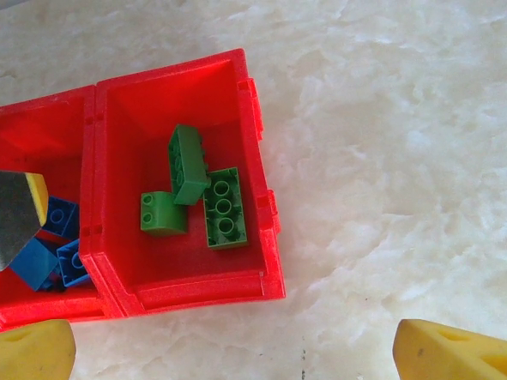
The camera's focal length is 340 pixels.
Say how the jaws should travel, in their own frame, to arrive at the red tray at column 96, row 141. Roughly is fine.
4 inches to the left, then 0 inches up, then 7 inches forward.

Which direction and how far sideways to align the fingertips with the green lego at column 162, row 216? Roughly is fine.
2 inches to the left.

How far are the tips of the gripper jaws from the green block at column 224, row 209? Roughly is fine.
About 8 inches.

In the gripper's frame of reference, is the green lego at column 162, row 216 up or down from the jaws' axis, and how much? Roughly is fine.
2 inches down.

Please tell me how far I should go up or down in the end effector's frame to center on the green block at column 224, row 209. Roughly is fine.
2 inches down.

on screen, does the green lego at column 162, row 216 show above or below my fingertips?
Above.

